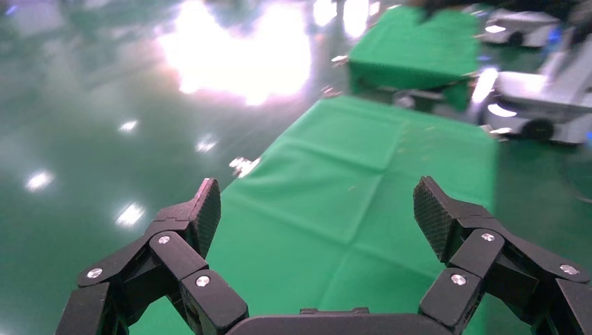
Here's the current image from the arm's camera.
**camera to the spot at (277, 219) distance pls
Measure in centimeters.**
Approx. 65.8cm.

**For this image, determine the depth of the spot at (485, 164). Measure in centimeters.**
Approx. 84.3cm.

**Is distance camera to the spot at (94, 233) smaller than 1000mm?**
Yes.

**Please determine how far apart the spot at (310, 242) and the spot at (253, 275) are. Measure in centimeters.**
Approx. 13.4cm.

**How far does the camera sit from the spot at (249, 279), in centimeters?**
Approx. 54.9cm.

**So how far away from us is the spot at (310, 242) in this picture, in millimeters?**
Approx. 621mm.

